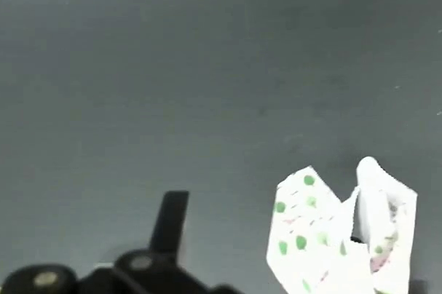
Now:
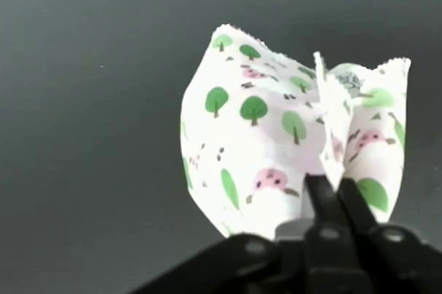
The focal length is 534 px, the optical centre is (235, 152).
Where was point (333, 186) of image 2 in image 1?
moved
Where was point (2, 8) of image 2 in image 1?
out of view
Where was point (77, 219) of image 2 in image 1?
[31, 109]
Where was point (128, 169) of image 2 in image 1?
[75, 80]
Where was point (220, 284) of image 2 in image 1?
on the gripper
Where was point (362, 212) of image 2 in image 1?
on the gripper
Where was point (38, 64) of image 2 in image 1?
out of view
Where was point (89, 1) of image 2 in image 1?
out of view
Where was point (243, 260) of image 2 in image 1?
on the gripper
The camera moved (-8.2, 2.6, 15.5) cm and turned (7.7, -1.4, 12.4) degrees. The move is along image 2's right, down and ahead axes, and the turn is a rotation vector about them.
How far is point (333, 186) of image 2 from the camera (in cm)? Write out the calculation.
Same point in image 1: it moved, so can't triangulate
Depth ≈ 15.9 cm
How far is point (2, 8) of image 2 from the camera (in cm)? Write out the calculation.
Same point in image 1: out of view, so can't triangulate
Depth ≈ 42.2 cm
